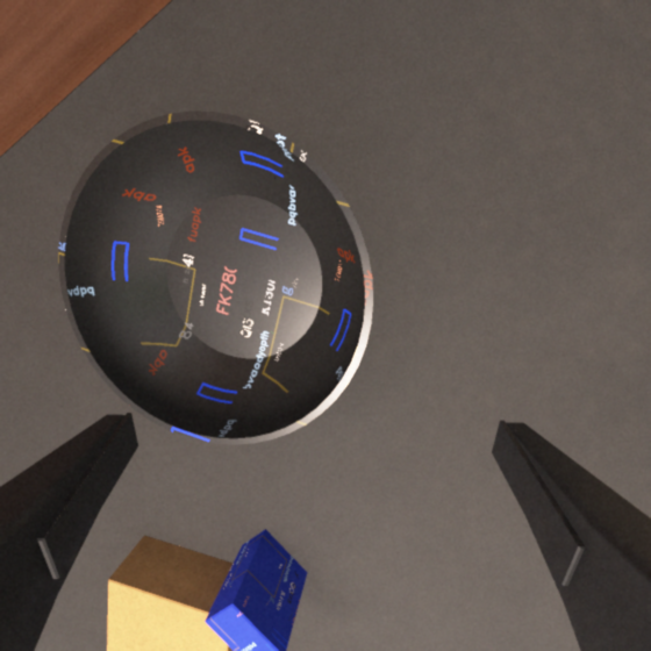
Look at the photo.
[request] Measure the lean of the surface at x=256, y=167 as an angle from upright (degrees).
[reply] 41
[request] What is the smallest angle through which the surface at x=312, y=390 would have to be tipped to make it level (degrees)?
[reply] 63
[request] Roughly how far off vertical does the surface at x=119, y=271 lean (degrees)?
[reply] 37
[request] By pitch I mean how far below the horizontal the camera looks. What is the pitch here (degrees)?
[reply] 71
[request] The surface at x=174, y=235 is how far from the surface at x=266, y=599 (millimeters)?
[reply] 223
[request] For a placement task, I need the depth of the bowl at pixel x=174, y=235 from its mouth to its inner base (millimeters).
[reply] 44
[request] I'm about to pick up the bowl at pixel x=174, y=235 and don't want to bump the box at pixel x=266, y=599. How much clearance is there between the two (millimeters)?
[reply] 97
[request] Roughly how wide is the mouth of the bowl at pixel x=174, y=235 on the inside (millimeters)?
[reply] 147
